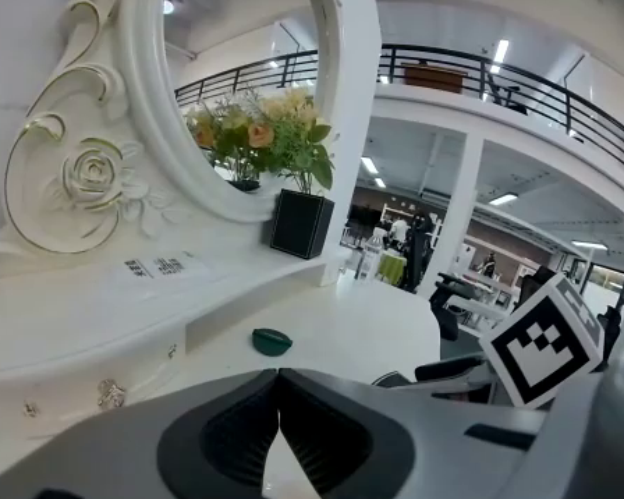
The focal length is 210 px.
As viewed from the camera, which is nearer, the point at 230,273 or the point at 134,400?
the point at 134,400

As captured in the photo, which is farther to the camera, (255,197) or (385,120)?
(385,120)

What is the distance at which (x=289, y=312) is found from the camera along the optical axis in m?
0.367

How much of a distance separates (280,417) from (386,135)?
14.165 feet

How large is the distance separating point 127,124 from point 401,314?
619mm

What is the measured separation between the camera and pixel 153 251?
21.0cm

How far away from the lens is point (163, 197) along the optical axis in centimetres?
21.4

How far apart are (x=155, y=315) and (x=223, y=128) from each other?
0.333m

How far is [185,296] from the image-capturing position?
16.1 centimetres

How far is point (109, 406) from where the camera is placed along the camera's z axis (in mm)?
80

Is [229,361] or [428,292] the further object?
[428,292]

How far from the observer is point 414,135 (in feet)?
10.504

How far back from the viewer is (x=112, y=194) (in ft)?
0.471

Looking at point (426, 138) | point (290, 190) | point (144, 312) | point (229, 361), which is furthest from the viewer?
point (426, 138)

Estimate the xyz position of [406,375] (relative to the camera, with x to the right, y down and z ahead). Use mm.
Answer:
(148, 184, 280)

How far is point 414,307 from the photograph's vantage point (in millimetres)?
584

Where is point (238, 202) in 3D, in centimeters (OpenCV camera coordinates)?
(-11.5, -7.7, 32.1)

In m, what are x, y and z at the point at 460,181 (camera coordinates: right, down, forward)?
(1.815, -0.834, 2.363)

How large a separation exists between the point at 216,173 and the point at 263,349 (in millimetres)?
246

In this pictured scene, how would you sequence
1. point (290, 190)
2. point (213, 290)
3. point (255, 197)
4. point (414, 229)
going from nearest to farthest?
point (213, 290)
point (255, 197)
point (290, 190)
point (414, 229)

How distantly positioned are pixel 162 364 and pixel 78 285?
106 millimetres

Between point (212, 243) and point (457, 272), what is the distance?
144.69 inches

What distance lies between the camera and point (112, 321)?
0.099m
